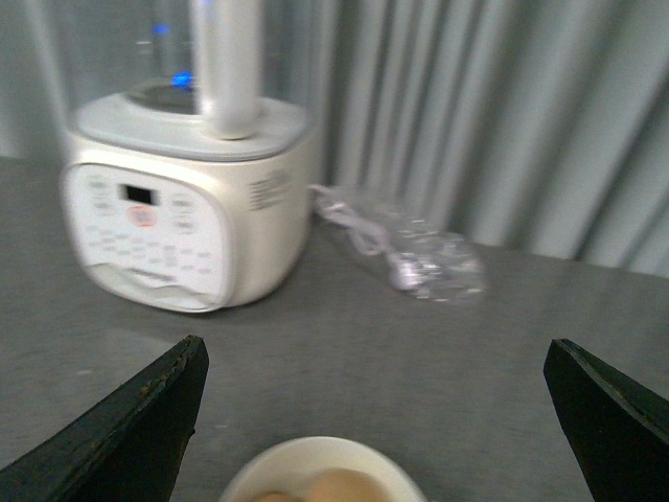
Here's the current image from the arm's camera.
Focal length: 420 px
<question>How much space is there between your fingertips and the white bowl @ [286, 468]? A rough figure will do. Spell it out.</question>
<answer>Seven inches.</answer>
